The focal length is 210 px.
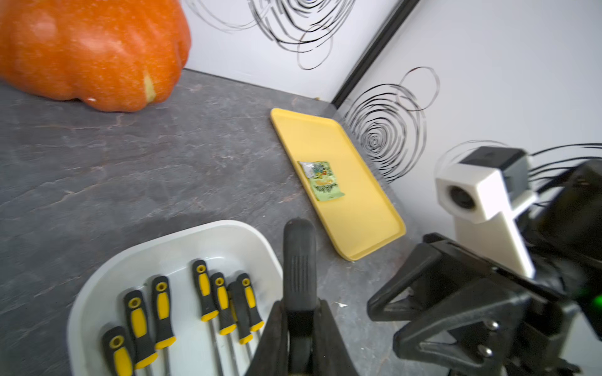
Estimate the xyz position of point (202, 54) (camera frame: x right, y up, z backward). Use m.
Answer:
(-0.219, 0.289, -0.475)

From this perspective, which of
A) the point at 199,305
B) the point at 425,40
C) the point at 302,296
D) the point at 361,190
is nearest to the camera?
the point at 302,296

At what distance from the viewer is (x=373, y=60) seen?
718 mm

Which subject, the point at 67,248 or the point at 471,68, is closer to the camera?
the point at 67,248

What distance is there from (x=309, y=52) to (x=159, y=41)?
0.457 m

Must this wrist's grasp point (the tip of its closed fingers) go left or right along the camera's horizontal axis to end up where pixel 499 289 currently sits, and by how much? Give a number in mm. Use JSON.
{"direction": "right", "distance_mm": 131}

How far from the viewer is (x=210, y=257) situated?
265 millimetres

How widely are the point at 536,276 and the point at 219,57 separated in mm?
617

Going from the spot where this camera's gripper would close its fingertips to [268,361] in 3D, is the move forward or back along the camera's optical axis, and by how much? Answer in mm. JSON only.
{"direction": "back", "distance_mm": 35}

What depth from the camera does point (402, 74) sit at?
672 mm

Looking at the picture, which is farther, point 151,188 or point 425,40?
point 425,40

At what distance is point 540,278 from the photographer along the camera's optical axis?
0.160 meters

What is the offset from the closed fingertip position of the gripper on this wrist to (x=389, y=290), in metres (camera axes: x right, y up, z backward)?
(0.074, -0.026, -0.076)

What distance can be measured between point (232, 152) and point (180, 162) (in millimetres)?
93

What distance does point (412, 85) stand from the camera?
2.143ft

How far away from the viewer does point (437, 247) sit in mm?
188

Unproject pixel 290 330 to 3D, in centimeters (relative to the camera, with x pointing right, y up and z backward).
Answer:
(-0.3, -5.3, -8.5)

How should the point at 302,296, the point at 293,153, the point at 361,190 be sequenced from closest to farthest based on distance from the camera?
the point at 302,296 < the point at 293,153 < the point at 361,190

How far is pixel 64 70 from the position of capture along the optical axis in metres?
0.220

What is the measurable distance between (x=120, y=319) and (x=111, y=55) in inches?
10.08

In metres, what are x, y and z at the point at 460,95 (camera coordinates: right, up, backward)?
(0.440, 0.242, -0.572)

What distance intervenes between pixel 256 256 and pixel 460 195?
0.705 ft

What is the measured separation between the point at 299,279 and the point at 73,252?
0.831 ft

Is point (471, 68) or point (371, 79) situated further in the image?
point (371, 79)

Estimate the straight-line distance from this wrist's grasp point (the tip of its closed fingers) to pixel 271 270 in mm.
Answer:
158

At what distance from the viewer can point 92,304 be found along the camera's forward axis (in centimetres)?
15.3

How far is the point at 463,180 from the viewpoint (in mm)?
139
